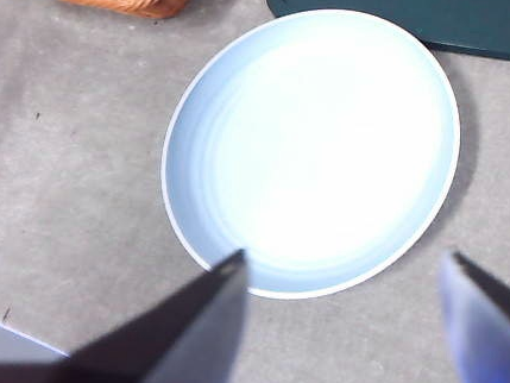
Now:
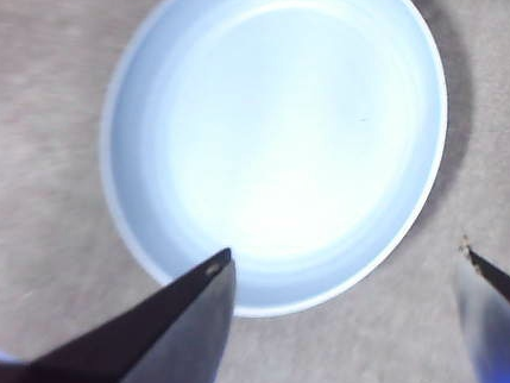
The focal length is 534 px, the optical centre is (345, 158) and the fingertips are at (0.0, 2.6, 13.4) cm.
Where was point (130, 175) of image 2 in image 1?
[180, 180]
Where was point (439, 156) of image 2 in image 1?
[449, 183]
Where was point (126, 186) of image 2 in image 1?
[177, 188]
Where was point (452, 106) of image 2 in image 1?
[461, 145]
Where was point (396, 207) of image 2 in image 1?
[410, 221]
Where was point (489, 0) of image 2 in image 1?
[495, 67]
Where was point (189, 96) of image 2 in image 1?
[238, 122]
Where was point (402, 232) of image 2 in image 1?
[411, 241]
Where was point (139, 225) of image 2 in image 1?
[185, 223]
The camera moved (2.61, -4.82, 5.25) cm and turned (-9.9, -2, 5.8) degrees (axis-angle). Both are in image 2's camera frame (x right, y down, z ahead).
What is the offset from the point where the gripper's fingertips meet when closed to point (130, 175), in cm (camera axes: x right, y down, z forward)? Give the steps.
Match in image 1: (180, 180)
Lens distortion: small
Corrected for the turn = (180, 180) rotated by (9.9, 2, -5.8) degrees = (198, 103)
Parallax in y = 103 − 175 = -72 px
Pixels from centre = 103 − 158 = -55 px
Depth = (focal length × move down − pixels from centre × move ahead) ÷ parallax = (534 × (-4.82) − (-55) × 5.25) ÷ (-72) = (-2573.88 − (-288.75)) ÷ (-72) = -2285.13 ÷ (-72) = 31.7 cm
Right of the camera = (x − centre x) × depth ÷ focal length = (130 − 345) × 31.7 ÷ 534 = -12.8 cm
Down from the camera = (y − centre y) × depth ÷ focal length = (175 − 158) × 31.7 ÷ 534 = 1.0 cm
From the fingertips = (right, down, depth) − fingertips = (-12.8, 1.0, 31.7) − (0.0, 2.6, 13.4) = (-12.8, -1.6, 18.3) cm
Between the fingers? no
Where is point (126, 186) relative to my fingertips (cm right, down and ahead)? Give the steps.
Match in image 1: (177, 188)
Lens distortion: small
Corrected for the turn = (177, 188) rotated by (9.9, 2, -5.8) degrees = (196, 112)
Parallax in y = 112 − 186 = -74 px
Pixels from centre = 112 − 158 = -46 px
Depth = (focal length × move down − pixels from centre × move ahead) ÷ parallax = (534 × (-4.82) − (-46) × 5.25) ÷ (-74) = (-2573.88 − (-241.5)) ÷ (-74) = -2332.38 ÷ (-74) = 31.5 cm
Right of the camera = (x − centre x) × depth ÷ focal length = (126 − 345) × 31.5 ÷ 534 = -12.9 cm
Down from the camera = (y − centre y) × depth ÷ focal length = (186 − 158) × 31.5 ÷ 534 = 1.7 cm
From the fingertips = (right, down, depth) − fingertips = (-12.9, 1.7, 31.5) − (0.0, 2.6, 13.4) = (-12.9, -0.9, 18.1) cm
Between the fingers? no
